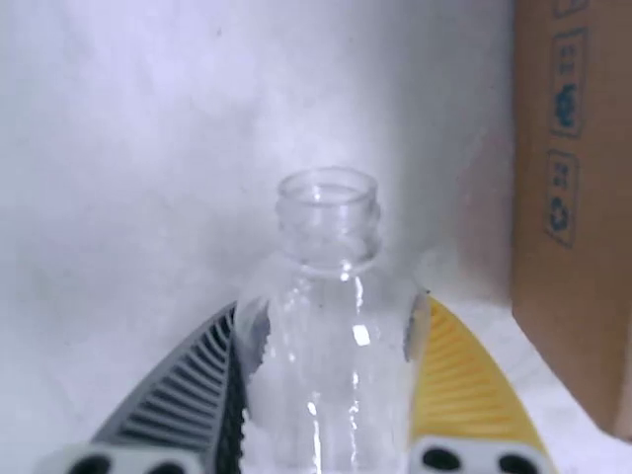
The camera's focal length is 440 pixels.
1. What distance separates the spot at (567,197) from the camera in mm?
93
2. Camera distance of the spot at (594,219) in mm?
83
3. Tell me how far into the scene the spot at (118,366) sits, measured from the camera. (Unit: mm)
140
4. Is it more than 62 mm from the camera to the spot at (420,246)? Yes or no?
yes
5. Please report the distance between the lens and the spot at (495,196). (Unit: mm)
126
